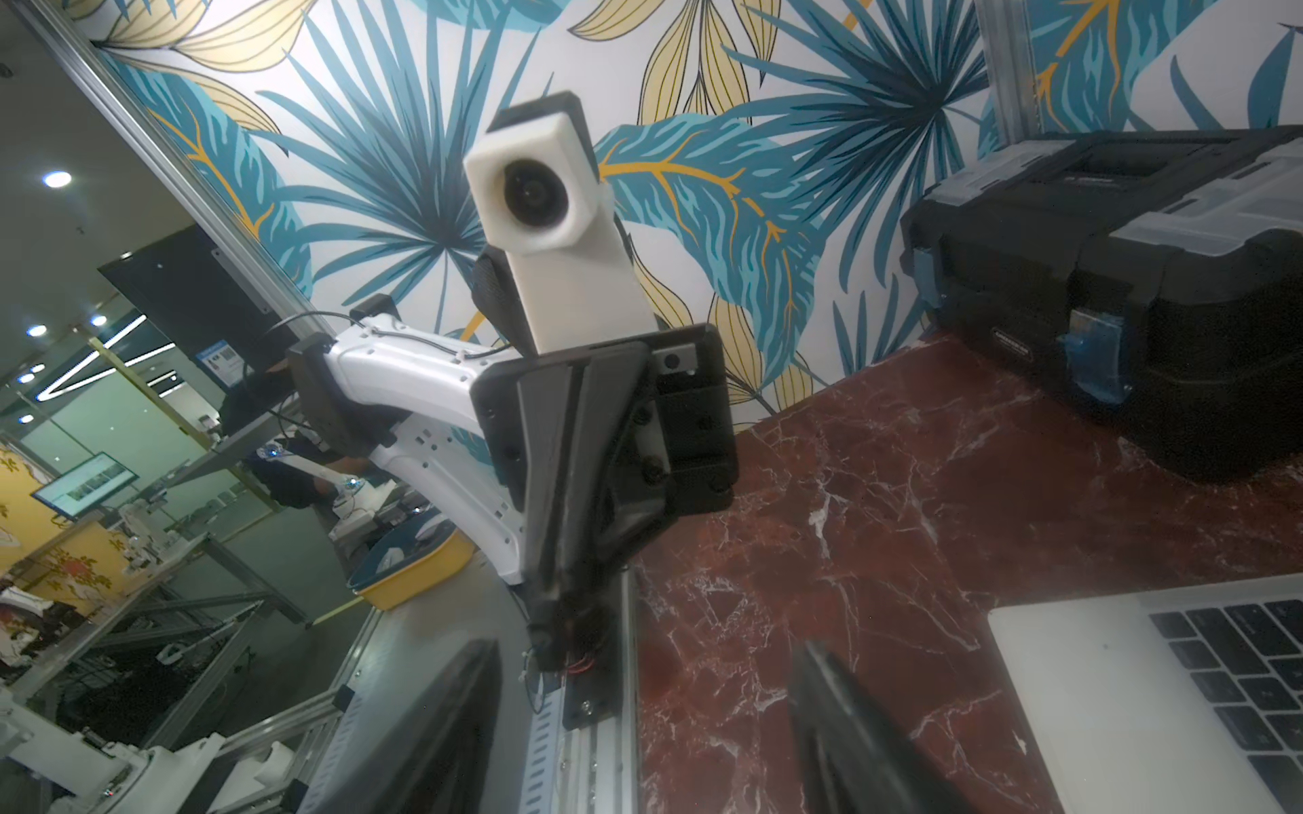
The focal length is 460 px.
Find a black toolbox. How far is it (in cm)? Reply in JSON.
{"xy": [1106, 256], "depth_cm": 35.9}
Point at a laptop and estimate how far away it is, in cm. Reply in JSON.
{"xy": [1160, 680], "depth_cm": 29.5}
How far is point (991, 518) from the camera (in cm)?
43.7
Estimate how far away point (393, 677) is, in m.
0.731
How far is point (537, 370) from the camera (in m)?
0.165
